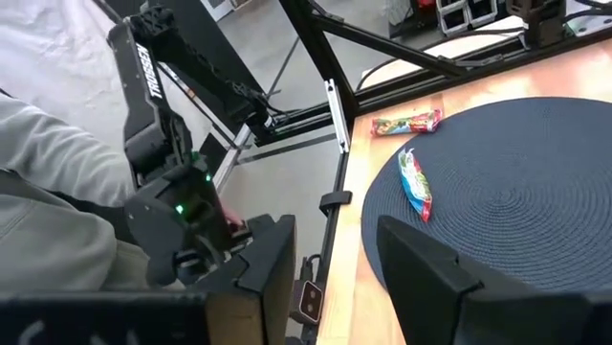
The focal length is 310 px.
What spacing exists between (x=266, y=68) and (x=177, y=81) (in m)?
1.389

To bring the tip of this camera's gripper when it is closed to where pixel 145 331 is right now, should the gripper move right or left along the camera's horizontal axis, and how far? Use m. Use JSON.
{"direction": "left", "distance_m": 0.029}

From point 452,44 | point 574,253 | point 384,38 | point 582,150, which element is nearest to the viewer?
point 574,253

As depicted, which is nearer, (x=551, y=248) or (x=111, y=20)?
(x=551, y=248)

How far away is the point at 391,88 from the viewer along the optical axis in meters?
0.667

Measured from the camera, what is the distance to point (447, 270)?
66 mm

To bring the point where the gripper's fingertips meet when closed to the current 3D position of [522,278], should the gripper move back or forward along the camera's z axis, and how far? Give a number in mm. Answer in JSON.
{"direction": "forward", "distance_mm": 217}

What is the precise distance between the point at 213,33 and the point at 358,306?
116.53 inches

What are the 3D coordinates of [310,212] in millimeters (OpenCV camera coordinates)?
(18, 220, 1807)

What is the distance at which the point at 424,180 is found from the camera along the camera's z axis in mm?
463

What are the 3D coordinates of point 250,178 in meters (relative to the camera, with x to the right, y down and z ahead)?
(-0.444, 0.033, 2.409)

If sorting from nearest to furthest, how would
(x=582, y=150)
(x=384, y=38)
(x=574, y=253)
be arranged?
(x=574, y=253) → (x=582, y=150) → (x=384, y=38)

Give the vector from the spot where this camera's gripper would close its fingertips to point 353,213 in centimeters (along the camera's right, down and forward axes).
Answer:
(6.5, 4.5, 40.0)

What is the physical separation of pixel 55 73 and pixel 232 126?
4.599 feet

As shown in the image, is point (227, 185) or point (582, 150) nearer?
point (582, 150)

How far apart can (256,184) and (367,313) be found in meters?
1.966

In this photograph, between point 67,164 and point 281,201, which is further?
point 281,201

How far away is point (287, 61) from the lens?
3.537m

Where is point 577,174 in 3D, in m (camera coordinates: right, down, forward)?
(0.324, 0.001, 0.367)

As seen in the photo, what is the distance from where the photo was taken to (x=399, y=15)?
260.5 centimetres

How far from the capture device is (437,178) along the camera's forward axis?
0.468m

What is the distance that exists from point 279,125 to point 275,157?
163.2 centimetres

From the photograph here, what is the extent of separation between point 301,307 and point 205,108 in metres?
2.576

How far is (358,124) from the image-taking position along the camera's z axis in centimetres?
66.9

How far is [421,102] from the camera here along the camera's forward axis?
2.006 ft

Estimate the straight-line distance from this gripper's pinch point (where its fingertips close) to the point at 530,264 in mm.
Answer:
329

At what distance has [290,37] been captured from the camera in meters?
4.021
